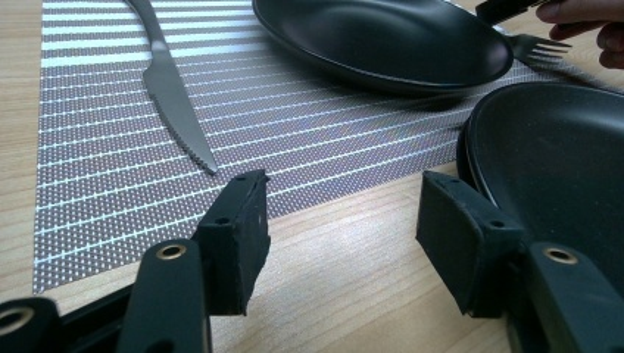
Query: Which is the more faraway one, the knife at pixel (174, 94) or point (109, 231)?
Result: knife at pixel (174, 94)
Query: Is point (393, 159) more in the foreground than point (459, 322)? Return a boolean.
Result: false
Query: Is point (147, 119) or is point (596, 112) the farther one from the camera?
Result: point (596, 112)
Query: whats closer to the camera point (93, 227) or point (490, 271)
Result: point (490, 271)
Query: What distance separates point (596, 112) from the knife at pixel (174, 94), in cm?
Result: 26.0
